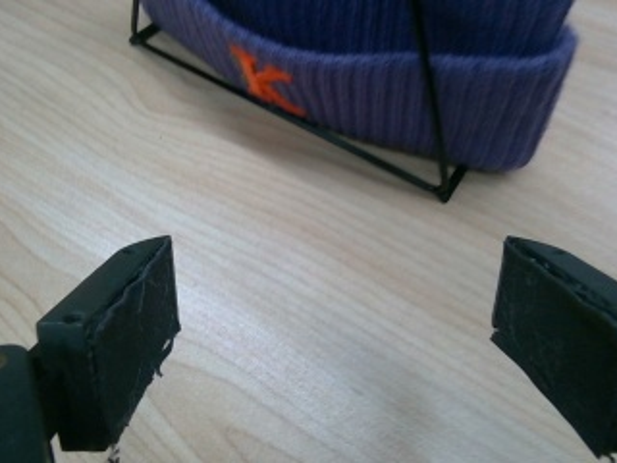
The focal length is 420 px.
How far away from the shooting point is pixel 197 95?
213 millimetres

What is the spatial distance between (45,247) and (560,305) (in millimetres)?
173

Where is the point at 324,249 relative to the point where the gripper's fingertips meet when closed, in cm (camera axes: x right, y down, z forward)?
(0.0, 0.1, 5.5)

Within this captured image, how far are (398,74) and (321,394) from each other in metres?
0.115

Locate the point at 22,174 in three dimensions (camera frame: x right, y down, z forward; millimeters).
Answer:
(-126, -25, 181)

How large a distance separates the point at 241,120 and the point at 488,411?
16.0cm

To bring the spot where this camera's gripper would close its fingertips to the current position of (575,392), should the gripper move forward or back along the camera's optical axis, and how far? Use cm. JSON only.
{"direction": "back", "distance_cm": 3.8}

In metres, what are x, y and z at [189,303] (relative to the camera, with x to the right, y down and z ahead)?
(-0.044, 0.027, 0.153)

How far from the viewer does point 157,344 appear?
0.086 m

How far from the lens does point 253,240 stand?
6.63 inches

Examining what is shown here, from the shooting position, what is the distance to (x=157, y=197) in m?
0.178

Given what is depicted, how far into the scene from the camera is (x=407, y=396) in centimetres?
13.8

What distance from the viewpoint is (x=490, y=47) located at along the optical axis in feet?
0.467

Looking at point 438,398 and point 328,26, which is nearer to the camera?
point 438,398

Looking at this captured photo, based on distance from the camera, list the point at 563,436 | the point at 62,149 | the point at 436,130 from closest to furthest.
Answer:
the point at 563,436, the point at 436,130, the point at 62,149

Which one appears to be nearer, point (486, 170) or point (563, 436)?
point (563, 436)

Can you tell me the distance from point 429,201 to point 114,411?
0.148m

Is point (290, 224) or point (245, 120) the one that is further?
point (245, 120)

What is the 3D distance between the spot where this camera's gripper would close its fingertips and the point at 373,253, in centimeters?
5.8

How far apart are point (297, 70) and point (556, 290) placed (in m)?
0.122

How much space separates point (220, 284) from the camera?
0.158 metres

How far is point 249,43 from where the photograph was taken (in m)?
0.164

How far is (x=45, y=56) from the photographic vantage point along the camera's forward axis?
22.5 centimetres

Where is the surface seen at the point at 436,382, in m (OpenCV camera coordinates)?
(0.043, 0.051, 0.141)

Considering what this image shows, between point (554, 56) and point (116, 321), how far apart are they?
0.494ft

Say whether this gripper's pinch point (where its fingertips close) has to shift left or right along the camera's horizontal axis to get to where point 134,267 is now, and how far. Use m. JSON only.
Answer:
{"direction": "left", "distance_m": 0.040}

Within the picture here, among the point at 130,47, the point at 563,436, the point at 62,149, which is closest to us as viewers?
the point at 563,436
